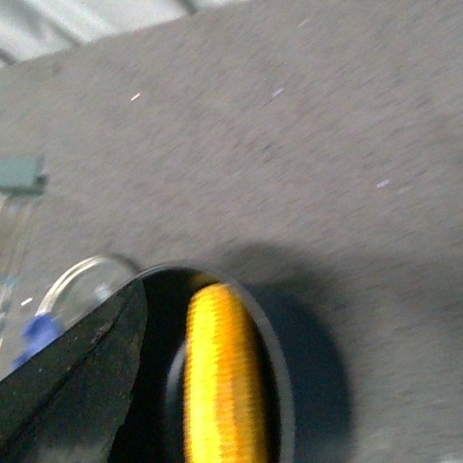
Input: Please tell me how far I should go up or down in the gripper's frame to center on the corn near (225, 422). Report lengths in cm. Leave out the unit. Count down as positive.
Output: 17.1
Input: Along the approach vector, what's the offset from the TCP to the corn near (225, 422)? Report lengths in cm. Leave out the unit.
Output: 8.1
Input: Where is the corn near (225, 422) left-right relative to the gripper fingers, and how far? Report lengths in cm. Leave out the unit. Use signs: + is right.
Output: -4.4
